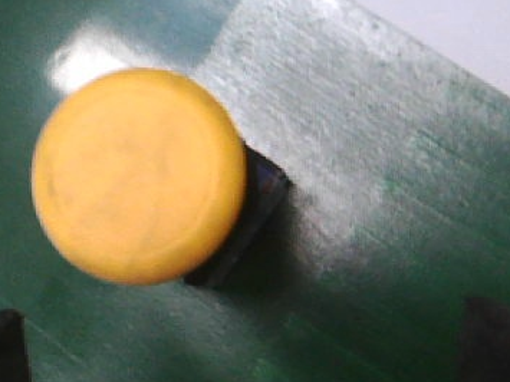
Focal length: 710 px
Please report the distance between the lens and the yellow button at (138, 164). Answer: The yellow button at (138, 164) sits about 12.1 centimeters away.
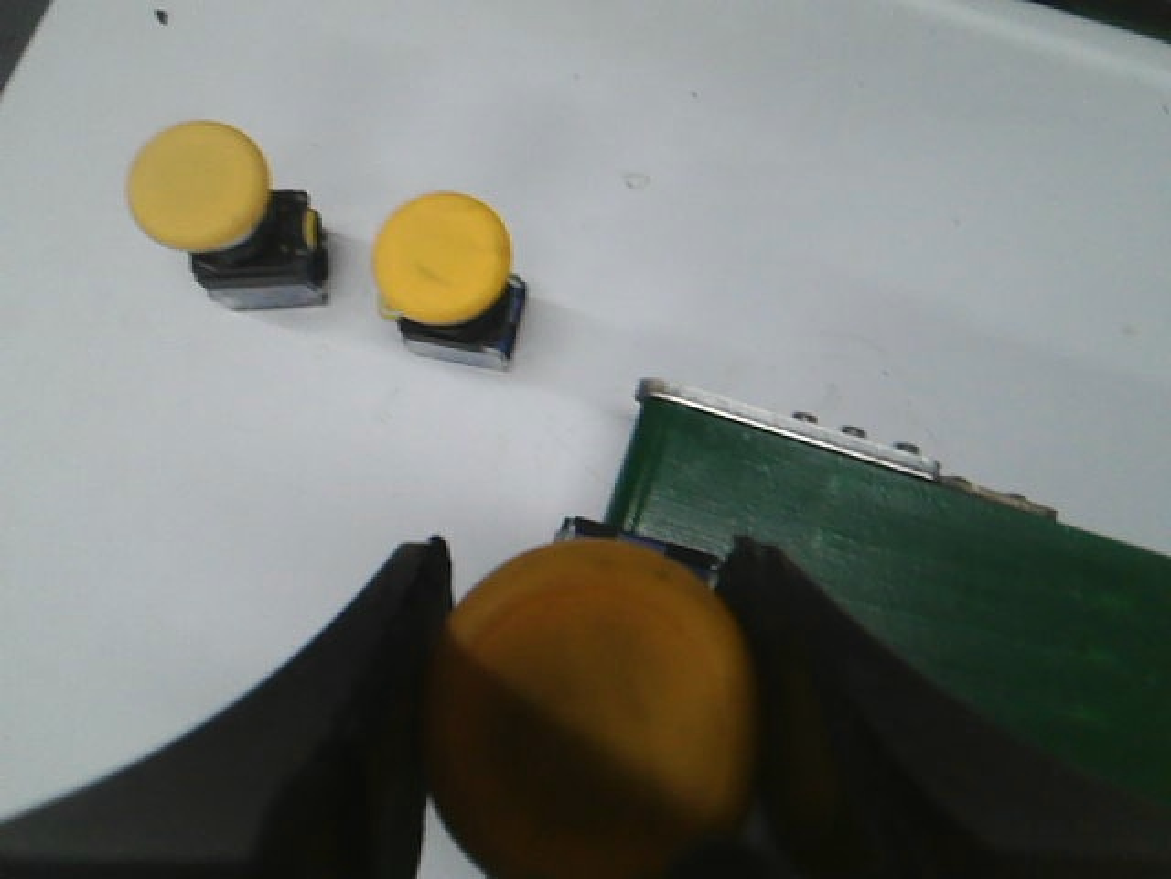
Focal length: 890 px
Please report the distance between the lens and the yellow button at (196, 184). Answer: The yellow button at (196, 184) sits about 24.5 centimeters away.
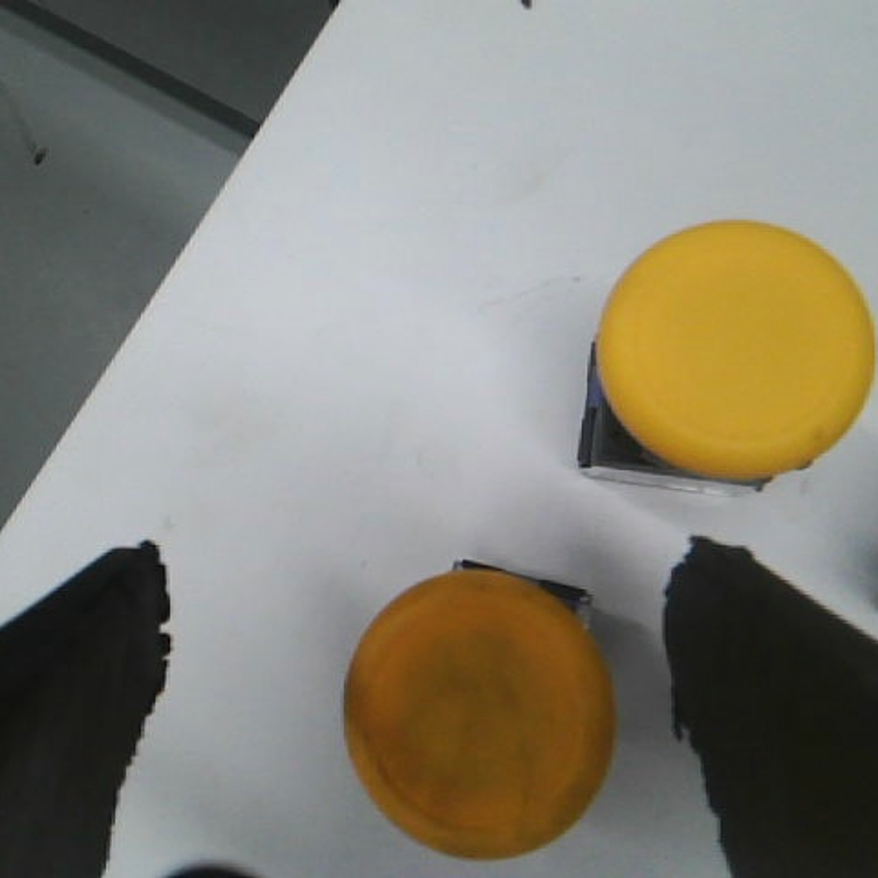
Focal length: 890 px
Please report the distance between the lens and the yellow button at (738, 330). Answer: The yellow button at (738, 330) sits about 13.0 centimeters away.
